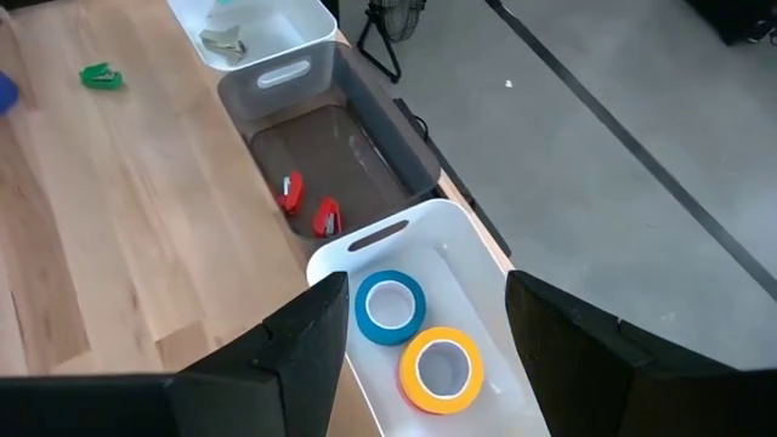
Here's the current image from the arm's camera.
For the TCP to aim directly at the blue tape roll at pixel [390, 335], the required in-plane correction is 1.4 centimetres left and 15.0 centimetres down.
Relative to the gripper, the white bin at pixel [435, 250] is on the right.
Measured from the camera, the white bin at pixel [435, 250] is 38.1 centimetres away.
